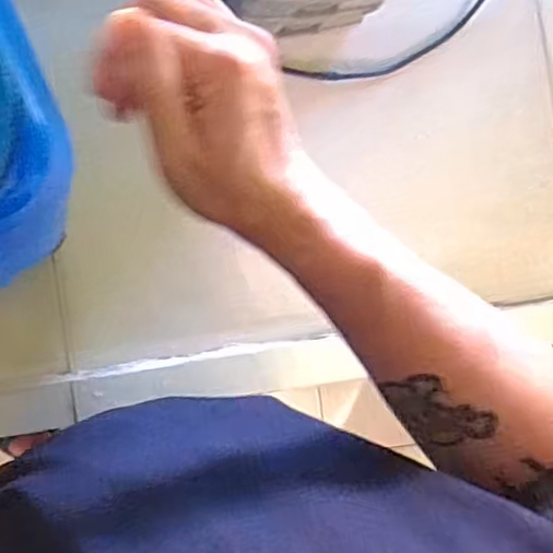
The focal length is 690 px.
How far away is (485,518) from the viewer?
30.4 cm

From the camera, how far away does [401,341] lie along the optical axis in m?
0.357

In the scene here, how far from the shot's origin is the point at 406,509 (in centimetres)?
31.5

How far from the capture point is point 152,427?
0.441 metres

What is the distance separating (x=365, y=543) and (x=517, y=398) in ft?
0.368

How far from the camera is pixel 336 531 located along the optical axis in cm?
29.9

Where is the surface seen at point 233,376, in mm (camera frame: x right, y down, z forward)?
(-51, 108, 732)

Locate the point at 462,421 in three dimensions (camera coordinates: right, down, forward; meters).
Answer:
(0.086, 0.072, 0.359)

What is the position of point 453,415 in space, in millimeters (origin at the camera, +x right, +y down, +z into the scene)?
(81, 69, 360)

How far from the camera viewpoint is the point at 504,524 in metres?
0.298

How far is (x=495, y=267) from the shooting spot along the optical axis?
917 mm

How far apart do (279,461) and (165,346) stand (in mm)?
388

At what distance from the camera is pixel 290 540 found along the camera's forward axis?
29.5cm

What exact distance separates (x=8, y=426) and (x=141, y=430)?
295 millimetres

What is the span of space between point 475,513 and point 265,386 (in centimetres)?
43.6

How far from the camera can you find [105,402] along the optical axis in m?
0.692
